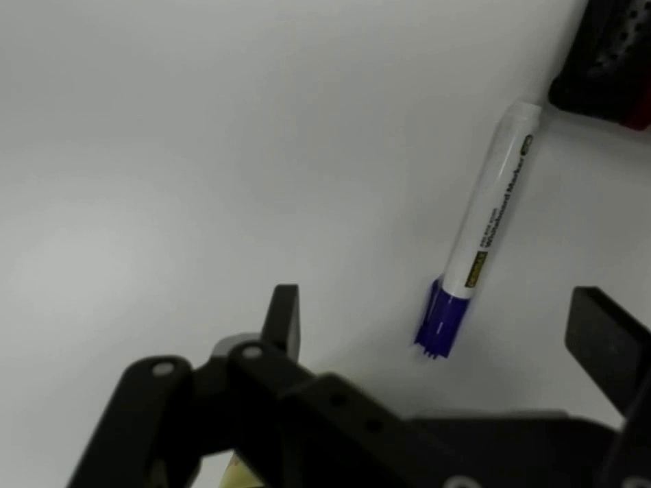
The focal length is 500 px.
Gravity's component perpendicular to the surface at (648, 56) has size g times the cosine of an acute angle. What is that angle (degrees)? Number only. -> 15
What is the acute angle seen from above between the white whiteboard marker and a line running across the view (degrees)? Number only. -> 75
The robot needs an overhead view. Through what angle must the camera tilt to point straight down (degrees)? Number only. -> 22
